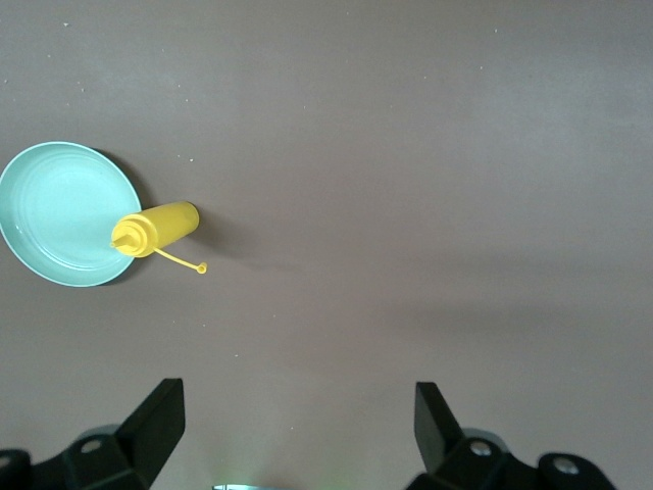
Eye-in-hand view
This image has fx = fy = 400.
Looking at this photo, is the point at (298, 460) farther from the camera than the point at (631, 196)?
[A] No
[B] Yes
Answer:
[B]
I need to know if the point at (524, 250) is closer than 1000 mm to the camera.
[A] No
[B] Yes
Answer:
[B]
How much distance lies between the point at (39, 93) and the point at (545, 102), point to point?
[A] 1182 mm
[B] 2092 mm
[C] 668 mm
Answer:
[C]
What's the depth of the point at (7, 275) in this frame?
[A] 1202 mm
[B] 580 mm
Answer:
[B]
